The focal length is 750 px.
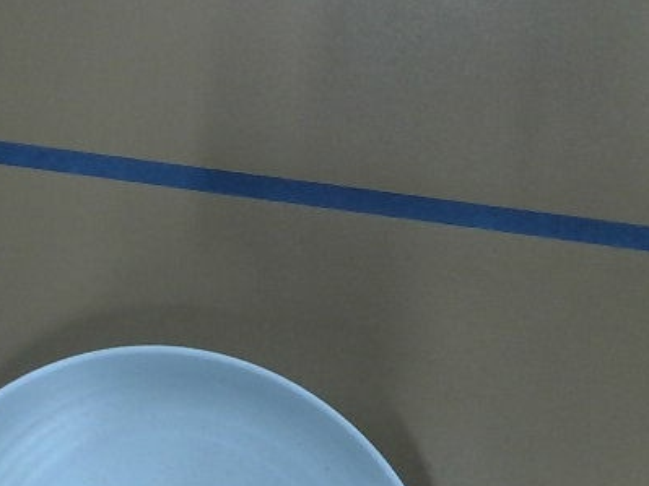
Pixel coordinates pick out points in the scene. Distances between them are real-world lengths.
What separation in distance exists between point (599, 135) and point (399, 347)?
11.8 centimetres

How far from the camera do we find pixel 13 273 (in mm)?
320

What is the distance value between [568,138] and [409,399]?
12.4 cm

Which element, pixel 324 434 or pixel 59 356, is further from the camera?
pixel 59 356

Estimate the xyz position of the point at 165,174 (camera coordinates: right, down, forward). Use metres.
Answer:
(-0.067, -0.029, 0.316)

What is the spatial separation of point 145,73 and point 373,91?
9.7 centimetres

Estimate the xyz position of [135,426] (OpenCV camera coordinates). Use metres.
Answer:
(-0.078, 0.076, 0.309)

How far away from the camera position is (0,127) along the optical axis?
0.322 m

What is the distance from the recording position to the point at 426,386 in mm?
307

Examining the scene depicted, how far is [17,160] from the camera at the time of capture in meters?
0.321

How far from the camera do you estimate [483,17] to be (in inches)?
12.16

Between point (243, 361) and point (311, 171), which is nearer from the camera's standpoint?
point (243, 361)

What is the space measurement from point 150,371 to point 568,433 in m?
0.169

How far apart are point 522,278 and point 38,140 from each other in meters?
0.211

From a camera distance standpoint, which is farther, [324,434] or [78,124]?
[78,124]

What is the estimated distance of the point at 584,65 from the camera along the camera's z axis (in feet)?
1.002

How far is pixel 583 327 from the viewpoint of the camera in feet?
0.993

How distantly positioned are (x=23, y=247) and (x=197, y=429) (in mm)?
107

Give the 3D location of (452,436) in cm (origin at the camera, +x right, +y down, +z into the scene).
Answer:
(5.2, 7.9, 30.6)

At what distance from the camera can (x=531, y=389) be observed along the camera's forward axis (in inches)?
11.96

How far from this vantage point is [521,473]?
0.303 metres
